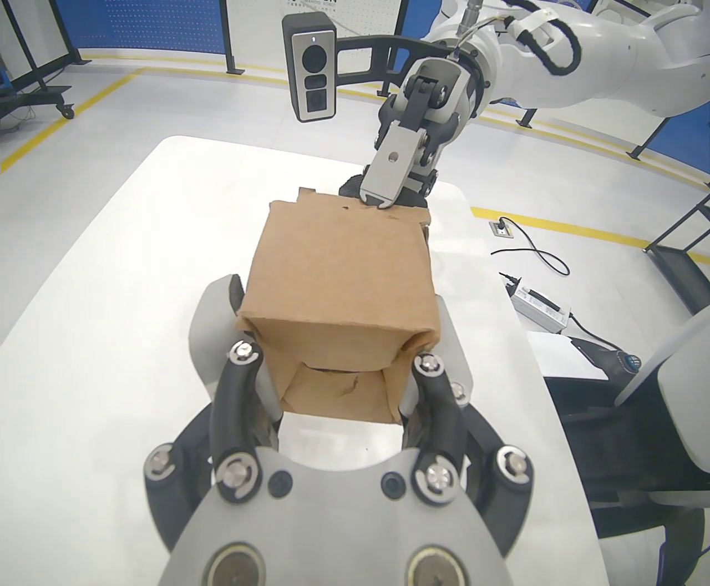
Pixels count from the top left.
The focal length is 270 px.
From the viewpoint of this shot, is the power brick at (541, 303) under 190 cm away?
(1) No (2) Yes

2

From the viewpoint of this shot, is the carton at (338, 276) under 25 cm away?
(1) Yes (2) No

1

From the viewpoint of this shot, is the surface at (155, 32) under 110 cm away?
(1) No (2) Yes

1

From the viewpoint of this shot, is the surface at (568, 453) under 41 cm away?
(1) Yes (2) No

1

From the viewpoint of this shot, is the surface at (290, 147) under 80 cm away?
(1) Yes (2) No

2

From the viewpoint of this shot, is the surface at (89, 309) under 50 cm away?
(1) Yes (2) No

1

